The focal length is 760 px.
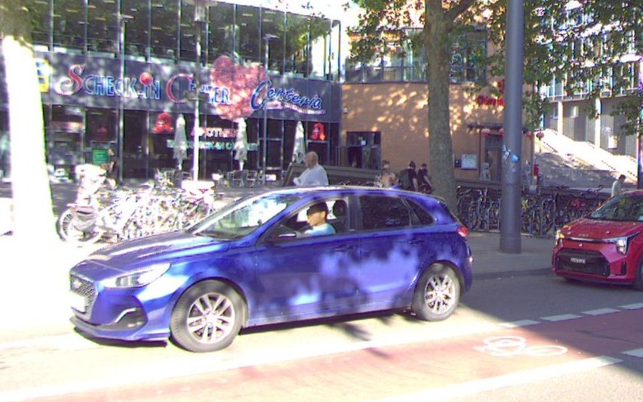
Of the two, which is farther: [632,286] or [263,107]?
[263,107]

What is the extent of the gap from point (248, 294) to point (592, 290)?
535 centimetres

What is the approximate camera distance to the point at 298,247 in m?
7.58

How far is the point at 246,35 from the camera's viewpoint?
180 feet

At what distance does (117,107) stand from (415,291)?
34.9 metres

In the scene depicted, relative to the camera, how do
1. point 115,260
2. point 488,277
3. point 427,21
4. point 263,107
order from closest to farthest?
point 115,260 → point 488,277 → point 427,21 → point 263,107

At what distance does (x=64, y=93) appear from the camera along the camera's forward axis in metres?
39.8

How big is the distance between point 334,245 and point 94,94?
115 ft

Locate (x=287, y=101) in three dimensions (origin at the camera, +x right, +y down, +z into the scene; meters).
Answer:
(-1.80, -5.52, 45.11)

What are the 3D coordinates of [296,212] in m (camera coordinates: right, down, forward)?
(-0.26, 0.13, 9.23)

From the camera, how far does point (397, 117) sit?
1758 inches

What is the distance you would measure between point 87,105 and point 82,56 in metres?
3.03

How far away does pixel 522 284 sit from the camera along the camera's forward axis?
36.3ft

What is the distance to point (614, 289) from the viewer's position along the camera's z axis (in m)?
10.4

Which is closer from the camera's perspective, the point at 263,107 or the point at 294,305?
the point at 294,305

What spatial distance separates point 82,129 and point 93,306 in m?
34.7

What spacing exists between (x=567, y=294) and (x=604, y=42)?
71.8 ft

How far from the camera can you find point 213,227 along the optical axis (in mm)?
7984

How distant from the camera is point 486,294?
10068 mm

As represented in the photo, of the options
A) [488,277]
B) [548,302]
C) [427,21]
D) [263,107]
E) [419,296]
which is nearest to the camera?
[419,296]

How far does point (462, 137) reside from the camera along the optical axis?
4389 centimetres

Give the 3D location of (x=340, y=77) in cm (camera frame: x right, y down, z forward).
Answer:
(127, -722, 4657)

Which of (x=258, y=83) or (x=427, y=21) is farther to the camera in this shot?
(x=258, y=83)
